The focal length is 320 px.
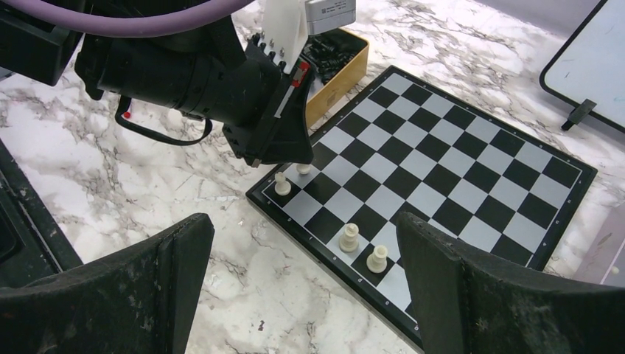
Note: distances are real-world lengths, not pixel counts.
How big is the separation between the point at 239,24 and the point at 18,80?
368 millimetres

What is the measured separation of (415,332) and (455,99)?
0.295 metres

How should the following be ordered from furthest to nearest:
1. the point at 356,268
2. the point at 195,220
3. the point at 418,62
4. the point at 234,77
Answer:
the point at 418,62
the point at 356,268
the point at 234,77
the point at 195,220

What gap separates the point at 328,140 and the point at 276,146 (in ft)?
0.353

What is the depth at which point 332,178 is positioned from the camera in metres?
0.366

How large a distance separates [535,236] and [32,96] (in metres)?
0.706

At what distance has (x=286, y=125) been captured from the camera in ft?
0.961

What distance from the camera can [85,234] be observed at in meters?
0.362

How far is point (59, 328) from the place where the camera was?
6.2 cm

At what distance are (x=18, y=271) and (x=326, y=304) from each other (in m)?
0.333

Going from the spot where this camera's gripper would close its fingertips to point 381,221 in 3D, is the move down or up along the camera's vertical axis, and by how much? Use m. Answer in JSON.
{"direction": "down", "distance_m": 0.026}

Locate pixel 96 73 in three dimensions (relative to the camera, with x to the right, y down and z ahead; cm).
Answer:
(-13.1, -6.3, 19.0)

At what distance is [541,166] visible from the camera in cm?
36.0

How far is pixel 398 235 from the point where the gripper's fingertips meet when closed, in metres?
0.045

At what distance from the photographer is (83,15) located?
146mm

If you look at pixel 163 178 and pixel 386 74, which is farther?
pixel 386 74

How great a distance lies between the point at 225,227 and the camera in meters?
0.359

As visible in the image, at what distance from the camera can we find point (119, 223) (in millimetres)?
368

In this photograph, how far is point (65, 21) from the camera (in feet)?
0.478

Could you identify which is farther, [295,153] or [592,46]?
[592,46]

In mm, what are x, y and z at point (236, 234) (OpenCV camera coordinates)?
(-86, 61, 354)

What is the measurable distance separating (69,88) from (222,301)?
433 mm

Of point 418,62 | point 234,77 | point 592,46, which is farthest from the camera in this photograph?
point 418,62

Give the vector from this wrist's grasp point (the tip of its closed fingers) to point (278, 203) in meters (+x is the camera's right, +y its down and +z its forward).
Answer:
(-0.034, 0.008, 0.203)

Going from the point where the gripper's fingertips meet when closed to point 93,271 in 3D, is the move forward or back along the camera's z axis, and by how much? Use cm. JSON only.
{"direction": "back", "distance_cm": 6.8}

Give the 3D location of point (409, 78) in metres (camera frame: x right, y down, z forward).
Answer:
(0.133, -0.140, 0.445)

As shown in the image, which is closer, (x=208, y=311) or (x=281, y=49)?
(x=281, y=49)
